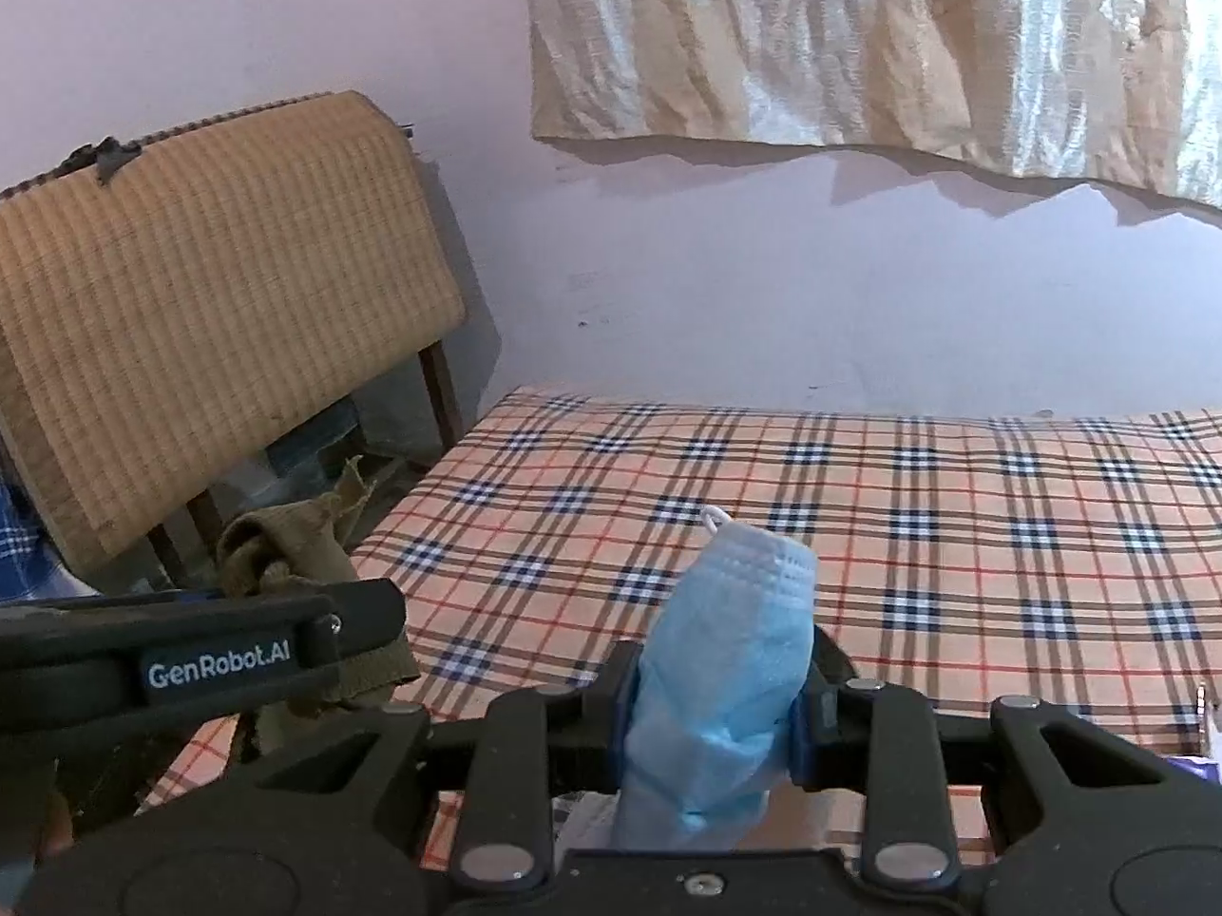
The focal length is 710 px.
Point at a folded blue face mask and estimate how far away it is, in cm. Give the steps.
Pixel: (724, 668)
Edge pixels: (637, 675), (790, 711)
Size in the image = √((790 - 637)² + (711 - 675)²) = 157 px
Real size ≈ 2.4 cm
Distance from the camera = focal length × real size / size in the image = 710 × 2.4 / 157 = 10.9 cm
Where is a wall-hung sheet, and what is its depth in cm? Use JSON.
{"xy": [938, 3], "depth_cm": 76.3}
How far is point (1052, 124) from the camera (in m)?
0.80
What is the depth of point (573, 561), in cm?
52.8
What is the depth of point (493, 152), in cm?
109.8
